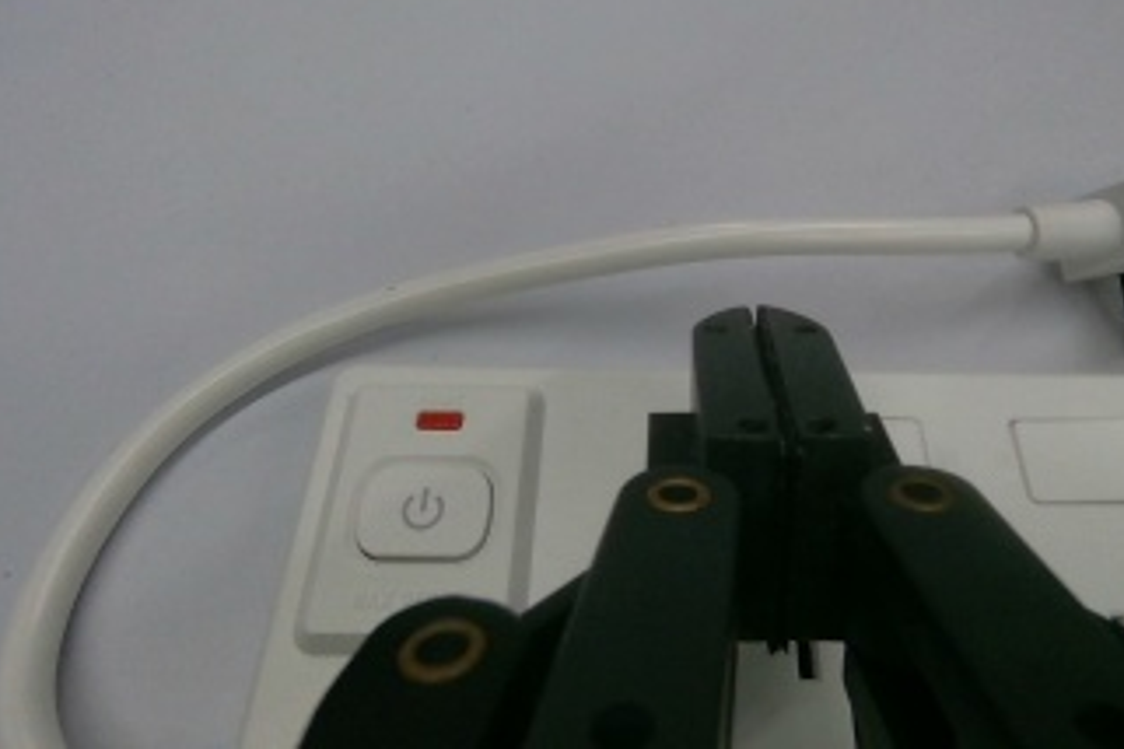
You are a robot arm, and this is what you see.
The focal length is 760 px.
> How wide do my fingers need to spread to hold the power button, in millimetres? Answer in JSON.
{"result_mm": 18}
> How much distance separates the camera from the power button, in millimetres? Answer in JSON.
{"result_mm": 104}
